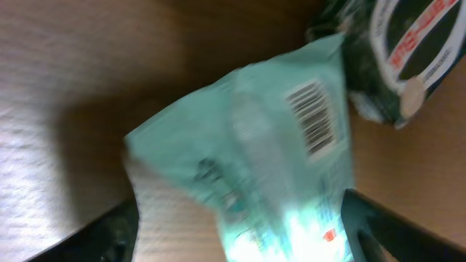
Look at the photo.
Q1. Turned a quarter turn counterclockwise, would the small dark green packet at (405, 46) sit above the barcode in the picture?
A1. Yes

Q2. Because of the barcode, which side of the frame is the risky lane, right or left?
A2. Right

